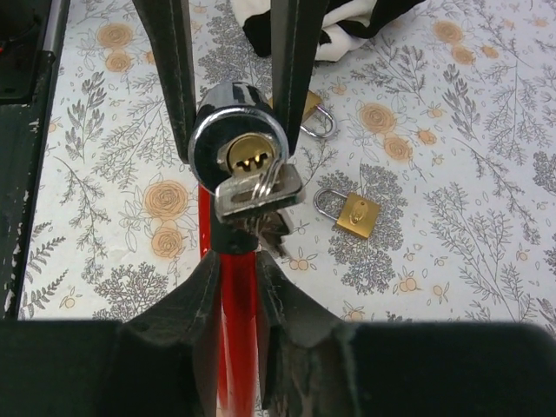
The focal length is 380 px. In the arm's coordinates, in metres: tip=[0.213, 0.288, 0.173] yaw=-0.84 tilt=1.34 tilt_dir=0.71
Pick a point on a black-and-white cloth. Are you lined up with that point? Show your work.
Black-and-white cloth: at (354, 21)
Going straight down, the gripper lands at: (239, 258)
Offset right in the picture ≈ 0.128 m
Offset up in the picture ≈ 0.309 m
Picture right, in the arm's axes = (cos(yaw), sin(yaw)) = (cos(-0.84), sin(-0.84)) = (0.667, -0.745)
Picture up, in the arm's axes = (-sin(yaw), cos(yaw)) = (0.745, 0.667)
Move = offset right × picture right + offset up × picture up = 0.128 × (0.667, -0.745) + 0.309 × (0.745, 0.667) = (0.316, 0.111) m
Target = tip + move = (0.213, 0.288) + (0.316, 0.111) = (0.529, 0.399) m
Distance to move = √(0.316² + 0.111²) = 0.335 m
Lined up (within 0.02 m)? 0.335 ≥ 0.02, so no
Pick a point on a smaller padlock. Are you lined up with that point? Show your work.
Smaller padlock: at (359, 213)
Going straight down, the gripper lands at: (239, 258)
Offset right in the picture ≈ 0.118 m
Offset up in the picture ≈ 0.100 m
Picture right, in the arm's axes = (cos(yaw), sin(yaw)) = (cos(-0.84), sin(-0.84)) = (0.667, -0.745)
Picture up, in the arm's axes = (-sin(yaw), cos(yaw)) = (0.745, 0.667)
Move = offset right × picture right + offset up × picture up = 0.118 × (0.667, -0.745) + 0.100 × (0.745, 0.667) = (0.153, -0.021) m
Target = tip + move = (0.213, 0.288) + (0.153, -0.021) = (0.366, 0.267) m
Distance to move = √(0.153² + (-0.021)²) = 0.154 m
Lined up (within 0.02 m)? 0.154 ≥ 0.02, so no
